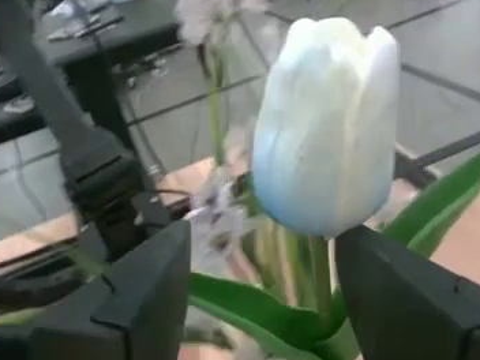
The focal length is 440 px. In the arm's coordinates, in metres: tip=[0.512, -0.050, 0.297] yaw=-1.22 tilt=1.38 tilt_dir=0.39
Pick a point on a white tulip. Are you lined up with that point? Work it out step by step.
White tulip: pixel (325, 131)
Going straight down, the gripper lands at: (264, 235)
Error right in the image ~ 0.017 m
Error up in the image ~ 0.000 m
Image right, in the arm's axes = (cos(yaw), sin(yaw)) = (cos(-1.22), sin(-1.22)) = (0.344, -0.939)
Image up, in the arm's axes = (-sin(yaw), cos(yaw)) = (0.939, 0.344)
Move = error right * image right + error up * image up = 0.017 * (0.344, -0.939) + 0.000 * (0.939, 0.344) = (0.006, -0.016) m
Goal = tip + move = (0.512, -0.050) + (0.006, -0.016) = (0.518, -0.066) m
Distance to move = sqrt(0.006**2 + (-0.016)**2) = 0.017 m
Lined up (within 0.02 m)? 0.017 < 0.02, so yes
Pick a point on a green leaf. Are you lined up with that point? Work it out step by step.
Green leaf: pixel (282, 327)
Going straight down, the gripper lands at: (264, 235)
Error right in the image ~ 0.000 m
Error up in the image ~ 0.006 m, ignoring height (the point only appears below the landing spot because of the viewpoint)
Image right, in the arm's axes = (cos(yaw), sin(yaw)) = (cos(-1.22), sin(-1.22)) = (0.344, -0.939)
Image up, in the arm's axes = (-sin(yaw), cos(yaw)) = (0.939, 0.344)
Move = error right * image right + error up * image up = 0.000 * (0.344, -0.939) + 0.006 * (0.939, 0.344) = (0.006, 0.002) m
Goal = tip + move = (0.512, -0.050) + (0.006, 0.002) = (0.518, -0.048) m
Distance to move = sqrt(0.006**2 + 0.002**2) = 0.006 m
Lined up (within 0.02 m)? 0.006 < 0.02, so yes
